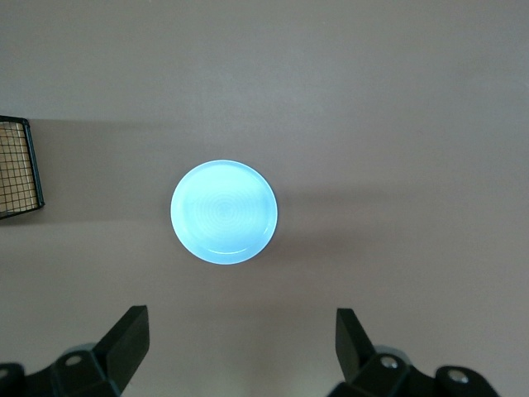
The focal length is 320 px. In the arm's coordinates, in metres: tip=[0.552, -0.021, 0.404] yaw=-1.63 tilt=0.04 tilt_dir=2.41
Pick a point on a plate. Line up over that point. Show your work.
Plate: pixel (223, 203)
Going straight down, the gripper lands at: (264, 199)
Error right in the image ≈ -0.072 m
Error up in the image ≈ -0.006 m
Image right, in the arm's axes = (cos(yaw), sin(yaw)) = (cos(-1.63), sin(-1.63)) = (-0.059, -0.998)
Image up, in the arm's axes = (-sin(yaw), cos(yaw)) = (0.998, -0.059)
Move = error right × image right + error up × image up = -0.072 × (-0.059, -0.998) + (-0.006) × (0.998, -0.059) = (-0.002, 0.072) m
Goal = tip + move = (0.552, -0.021) + (-0.002, 0.072) = (0.550, 0.051) m
Length of the move = √((-0.002)² + 0.072²) = 0.072 m
Lined up to begin with (within 0.02 m)? 0.072 ≥ 0.02, so no
